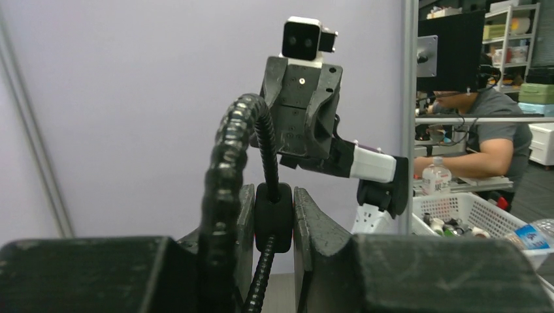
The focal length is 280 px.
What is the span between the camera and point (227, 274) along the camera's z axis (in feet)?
0.217

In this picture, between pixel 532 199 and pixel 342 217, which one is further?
pixel 532 199

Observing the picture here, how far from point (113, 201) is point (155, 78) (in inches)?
15.44

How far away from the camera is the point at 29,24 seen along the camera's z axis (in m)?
0.704

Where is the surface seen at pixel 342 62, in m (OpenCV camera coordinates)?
(0.166, -0.244, 0.722)

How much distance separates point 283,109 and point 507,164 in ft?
4.120

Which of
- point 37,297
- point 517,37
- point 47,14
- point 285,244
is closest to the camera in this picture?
point 37,297

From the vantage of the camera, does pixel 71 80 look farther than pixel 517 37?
No

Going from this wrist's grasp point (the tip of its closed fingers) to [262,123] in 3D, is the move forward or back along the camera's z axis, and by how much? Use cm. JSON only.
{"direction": "back", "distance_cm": 5.3}

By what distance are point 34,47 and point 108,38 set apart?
0.195 metres

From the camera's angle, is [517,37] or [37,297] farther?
[517,37]

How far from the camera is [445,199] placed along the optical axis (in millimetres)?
1003

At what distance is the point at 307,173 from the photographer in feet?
2.620

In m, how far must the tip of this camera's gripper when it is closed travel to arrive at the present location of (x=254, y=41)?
0.645

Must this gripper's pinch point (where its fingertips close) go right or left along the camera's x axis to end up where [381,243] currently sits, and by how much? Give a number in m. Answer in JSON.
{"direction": "right", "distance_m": 0.016}

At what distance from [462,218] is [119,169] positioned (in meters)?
1.135

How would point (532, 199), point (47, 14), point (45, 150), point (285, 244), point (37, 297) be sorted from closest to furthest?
point (37, 297)
point (285, 244)
point (47, 14)
point (45, 150)
point (532, 199)

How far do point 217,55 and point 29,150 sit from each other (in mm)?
581

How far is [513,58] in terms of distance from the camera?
155.00 inches

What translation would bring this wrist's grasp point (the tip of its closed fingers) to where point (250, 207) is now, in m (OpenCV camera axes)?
(-0.008, 0.003, -0.027)

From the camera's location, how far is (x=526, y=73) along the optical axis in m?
3.852

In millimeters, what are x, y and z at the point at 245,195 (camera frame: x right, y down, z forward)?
(-14, 17, 125)

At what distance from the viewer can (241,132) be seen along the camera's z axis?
7.4 cm

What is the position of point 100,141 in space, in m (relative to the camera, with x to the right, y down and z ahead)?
(-0.496, -0.043, 0.786)

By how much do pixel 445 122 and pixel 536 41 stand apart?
4.389 m

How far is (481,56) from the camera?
75.4 cm

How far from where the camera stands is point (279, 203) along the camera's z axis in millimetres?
129
